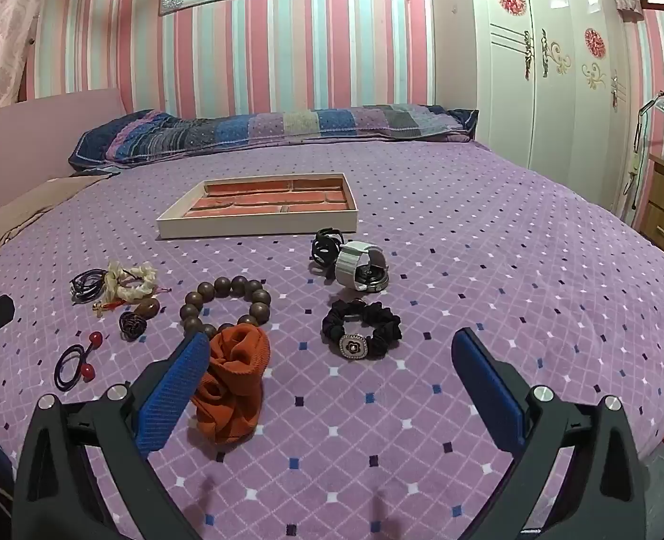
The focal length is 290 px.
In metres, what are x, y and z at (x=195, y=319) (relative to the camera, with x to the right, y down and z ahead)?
(-0.126, 0.047, 0.250)

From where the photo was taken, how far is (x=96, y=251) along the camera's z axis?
39.8 cm

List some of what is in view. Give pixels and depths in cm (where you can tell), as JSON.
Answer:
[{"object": "orange scrunchie", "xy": [230, 385], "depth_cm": 16.0}, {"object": "wooden bead bracelet", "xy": [225, 306]}, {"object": "empty brick-lined tray", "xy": [256, 226], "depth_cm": 42.9}]

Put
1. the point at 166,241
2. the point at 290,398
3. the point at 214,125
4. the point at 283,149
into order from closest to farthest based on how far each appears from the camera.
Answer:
the point at 290,398, the point at 166,241, the point at 283,149, the point at 214,125

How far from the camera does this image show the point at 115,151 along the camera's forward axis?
3.800 feet

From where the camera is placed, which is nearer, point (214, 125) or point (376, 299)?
point (376, 299)

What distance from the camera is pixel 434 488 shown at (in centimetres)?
14.4

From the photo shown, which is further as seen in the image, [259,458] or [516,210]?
[516,210]

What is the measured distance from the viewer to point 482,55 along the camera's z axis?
1034 millimetres

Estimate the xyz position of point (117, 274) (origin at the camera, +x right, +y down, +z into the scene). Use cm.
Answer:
(-25.8, 1.0, 28.6)

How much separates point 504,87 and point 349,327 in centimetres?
158.1

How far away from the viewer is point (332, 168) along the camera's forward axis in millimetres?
779

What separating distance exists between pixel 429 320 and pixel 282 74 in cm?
188.5

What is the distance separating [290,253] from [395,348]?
203mm

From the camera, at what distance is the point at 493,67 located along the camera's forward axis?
106.2 cm

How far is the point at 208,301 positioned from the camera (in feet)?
0.965

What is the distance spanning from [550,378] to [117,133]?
195.4cm

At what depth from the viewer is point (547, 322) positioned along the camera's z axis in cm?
23.7
